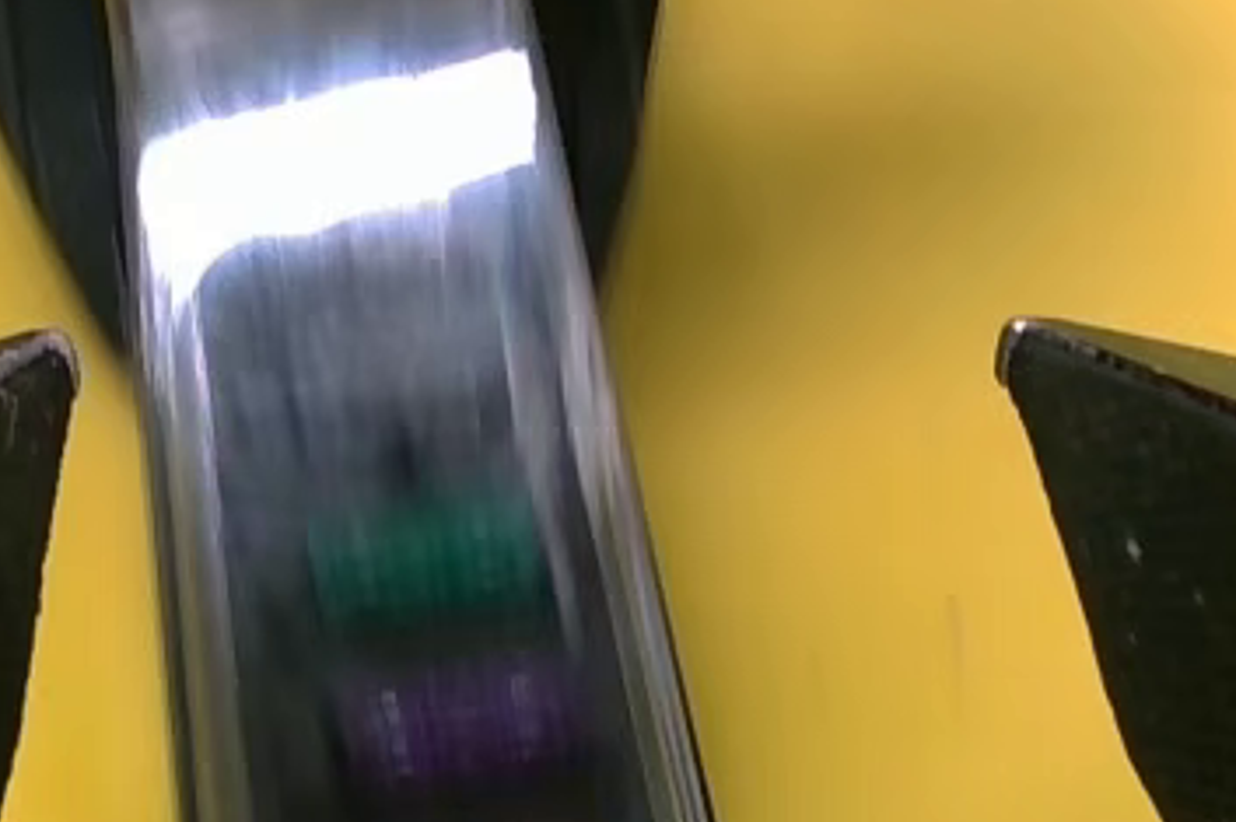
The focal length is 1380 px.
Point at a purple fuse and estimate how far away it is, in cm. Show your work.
Position in the image: (477, 722)
Endpoints: (345, 741), (577, 708)
Size in the image = sqrt((577 - 345)**2 + (741 - 708)**2) = 234 px
Real size ~ 1.9 cm
Distance = focal length * real size / size in the image = 1380 * 1.9 / 234 = 11.2 cm
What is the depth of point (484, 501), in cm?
12.0
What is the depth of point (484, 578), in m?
0.117
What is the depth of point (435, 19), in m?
0.141
